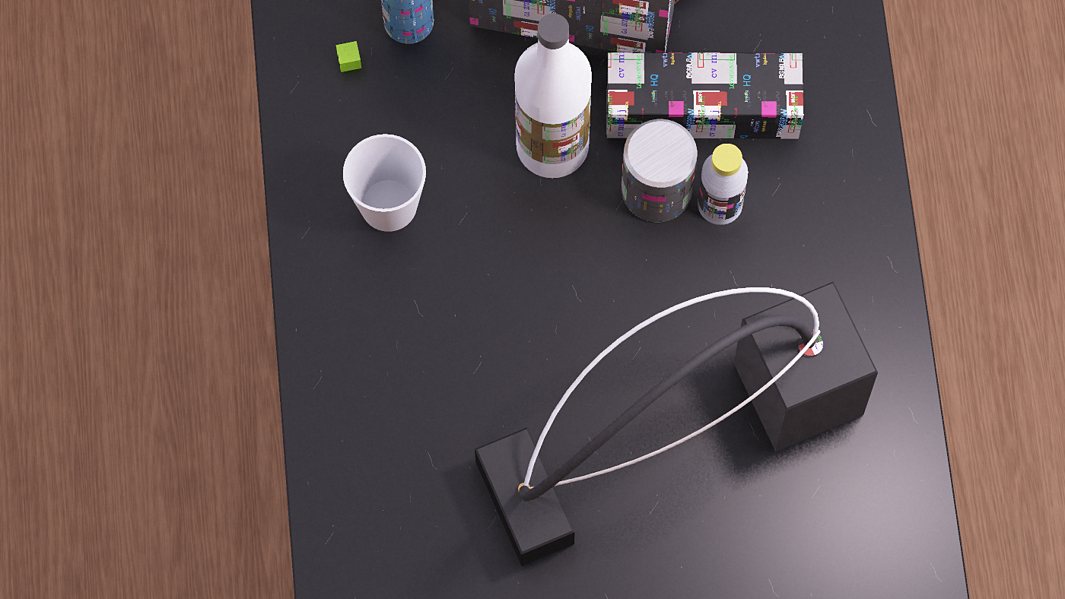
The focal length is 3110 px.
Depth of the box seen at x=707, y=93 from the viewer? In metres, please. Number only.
3.20

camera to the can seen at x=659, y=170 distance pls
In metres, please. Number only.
3.12

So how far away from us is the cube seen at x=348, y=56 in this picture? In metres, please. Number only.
3.26

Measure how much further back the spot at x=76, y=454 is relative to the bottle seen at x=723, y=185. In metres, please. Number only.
0.69

